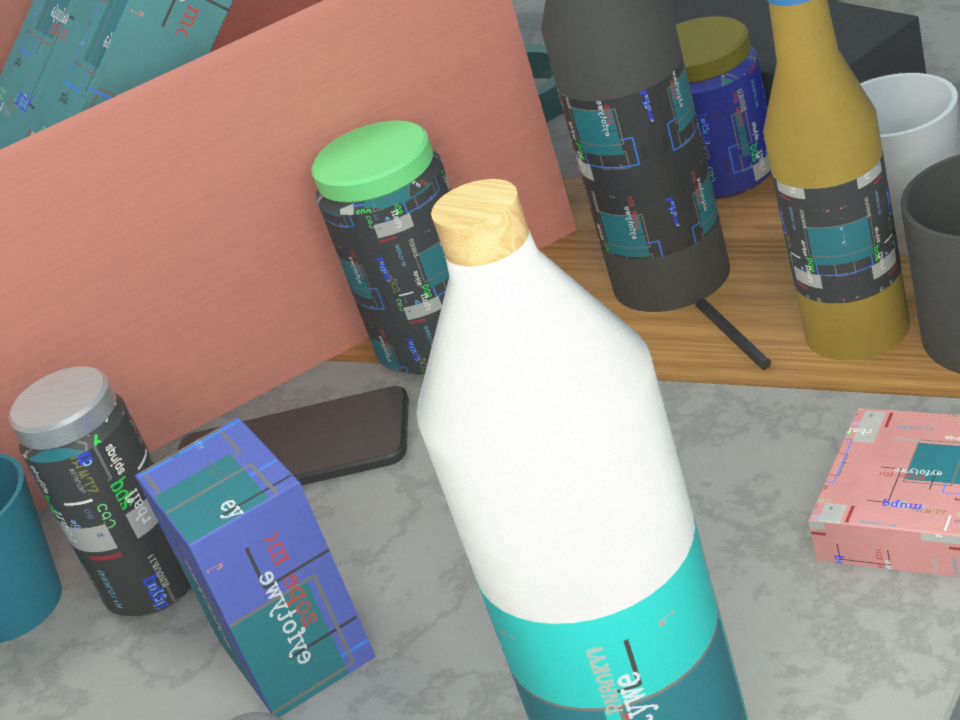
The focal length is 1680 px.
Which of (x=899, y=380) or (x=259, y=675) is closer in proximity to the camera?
(x=259, y=675)

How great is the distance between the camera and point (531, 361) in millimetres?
569

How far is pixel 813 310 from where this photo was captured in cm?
94.1

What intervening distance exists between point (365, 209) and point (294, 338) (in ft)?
0.45

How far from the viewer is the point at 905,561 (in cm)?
80.3

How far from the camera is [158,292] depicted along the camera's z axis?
1027 mm

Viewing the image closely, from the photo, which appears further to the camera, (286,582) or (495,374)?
(286,582)

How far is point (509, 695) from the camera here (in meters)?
0.81

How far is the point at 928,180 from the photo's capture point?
920mm

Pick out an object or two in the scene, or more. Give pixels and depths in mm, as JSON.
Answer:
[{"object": "bottle", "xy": [566, 483], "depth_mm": 579}, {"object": "box", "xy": [257, 565], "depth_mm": 801}]

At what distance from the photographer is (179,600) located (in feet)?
3.09

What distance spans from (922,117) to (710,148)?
5.67 inches

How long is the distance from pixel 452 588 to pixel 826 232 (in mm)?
277

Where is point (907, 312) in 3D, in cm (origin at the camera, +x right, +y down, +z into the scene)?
(24.3, -2.7, 95.4)

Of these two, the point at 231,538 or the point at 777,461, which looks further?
the point at 777,461

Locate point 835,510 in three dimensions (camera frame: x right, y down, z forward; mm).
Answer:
(173, 73, 813)

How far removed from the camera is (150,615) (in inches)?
36.95

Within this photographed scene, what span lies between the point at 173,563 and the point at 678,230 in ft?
1.17
